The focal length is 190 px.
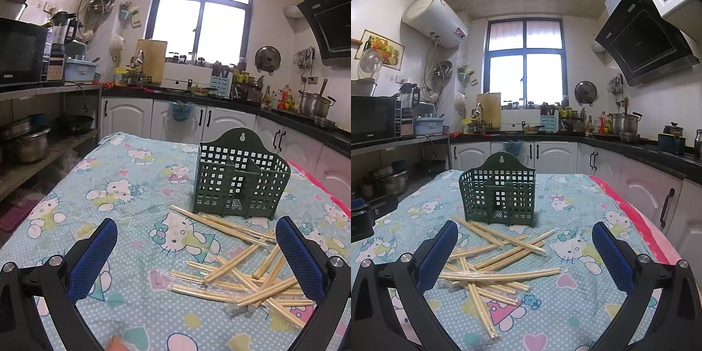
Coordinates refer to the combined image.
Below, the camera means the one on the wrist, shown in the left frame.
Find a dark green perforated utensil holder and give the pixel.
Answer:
(239,178)

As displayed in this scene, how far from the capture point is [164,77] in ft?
5.930

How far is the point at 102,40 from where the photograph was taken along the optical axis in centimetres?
137.2

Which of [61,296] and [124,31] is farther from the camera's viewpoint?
[124,31]

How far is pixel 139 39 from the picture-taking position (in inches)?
64.12

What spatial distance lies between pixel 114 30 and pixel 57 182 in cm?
143.9

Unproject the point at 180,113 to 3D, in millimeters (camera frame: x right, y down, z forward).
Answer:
(34, -438, 1315)

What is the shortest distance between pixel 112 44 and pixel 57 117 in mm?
829

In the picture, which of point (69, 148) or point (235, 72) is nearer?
point (69, 148)

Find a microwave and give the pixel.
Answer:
[8, 53]

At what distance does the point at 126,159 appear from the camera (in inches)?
22.26

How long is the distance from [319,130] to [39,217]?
985 mm

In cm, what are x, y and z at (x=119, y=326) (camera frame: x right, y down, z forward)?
(-6.4, 16.0, 15.4)

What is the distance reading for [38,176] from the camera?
920 millimetres

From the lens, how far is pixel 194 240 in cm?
29.7

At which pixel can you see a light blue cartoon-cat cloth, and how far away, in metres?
(118,195), 0.391 metres

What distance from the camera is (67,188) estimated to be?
1.256 ft

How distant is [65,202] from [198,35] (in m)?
2.114

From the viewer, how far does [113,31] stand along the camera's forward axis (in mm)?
1376

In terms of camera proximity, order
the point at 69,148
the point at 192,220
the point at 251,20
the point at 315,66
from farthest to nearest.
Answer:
the point at 251,20, the point at 315,66, the point at 69,148, the point at 192,220
